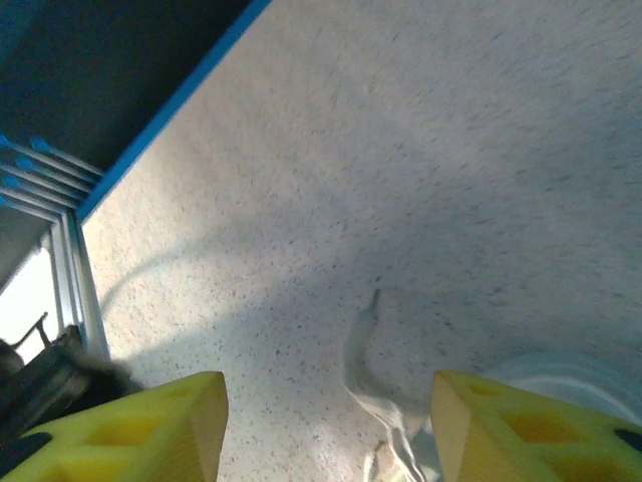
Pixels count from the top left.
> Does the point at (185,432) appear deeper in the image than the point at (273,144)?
No.
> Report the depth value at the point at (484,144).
290 millimeters.
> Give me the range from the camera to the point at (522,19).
305 millimeters.
